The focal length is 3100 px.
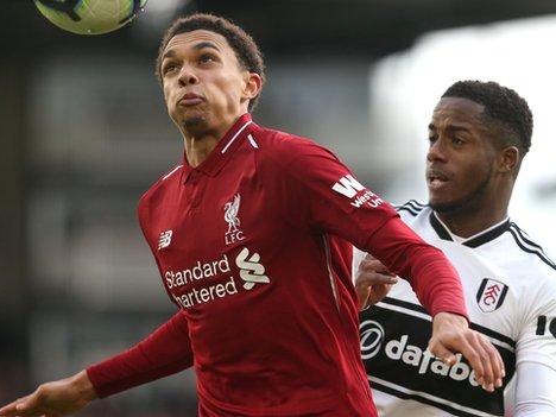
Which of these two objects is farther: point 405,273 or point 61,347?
point 61,347

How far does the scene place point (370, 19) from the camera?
7229cm

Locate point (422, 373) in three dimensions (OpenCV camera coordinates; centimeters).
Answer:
(66, 75, 1410)

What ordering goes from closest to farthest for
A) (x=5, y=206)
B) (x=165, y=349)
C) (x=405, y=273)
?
1. (x=405, y=273)
2. (x=165, y=349)
3. (x=5, y=206)

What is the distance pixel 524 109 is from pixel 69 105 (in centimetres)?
6528

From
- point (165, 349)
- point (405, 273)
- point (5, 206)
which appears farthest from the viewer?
point (5, 206)

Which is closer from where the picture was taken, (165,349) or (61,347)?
(165,349)

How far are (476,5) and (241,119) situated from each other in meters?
52.9

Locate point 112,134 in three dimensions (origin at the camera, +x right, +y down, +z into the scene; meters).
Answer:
(-4.23, -1.88, 79.24)

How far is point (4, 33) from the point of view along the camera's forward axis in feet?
239

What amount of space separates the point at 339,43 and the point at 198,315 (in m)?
65.8

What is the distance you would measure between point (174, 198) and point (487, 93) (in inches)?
71.8

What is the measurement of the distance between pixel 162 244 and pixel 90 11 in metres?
1.30

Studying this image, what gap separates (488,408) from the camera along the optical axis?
1405cm

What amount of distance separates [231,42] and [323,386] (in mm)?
1860

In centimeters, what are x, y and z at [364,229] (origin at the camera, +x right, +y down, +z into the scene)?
(33, 8, 1199)

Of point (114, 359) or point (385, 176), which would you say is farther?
point (385, 176)

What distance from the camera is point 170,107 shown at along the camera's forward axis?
43.2 ft

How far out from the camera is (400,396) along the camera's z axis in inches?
557

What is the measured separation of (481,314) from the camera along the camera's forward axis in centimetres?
1399

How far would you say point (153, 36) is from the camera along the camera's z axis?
73910 millimetres

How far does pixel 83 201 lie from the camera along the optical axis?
75803mm

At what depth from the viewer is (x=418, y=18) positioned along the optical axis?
7022 cm
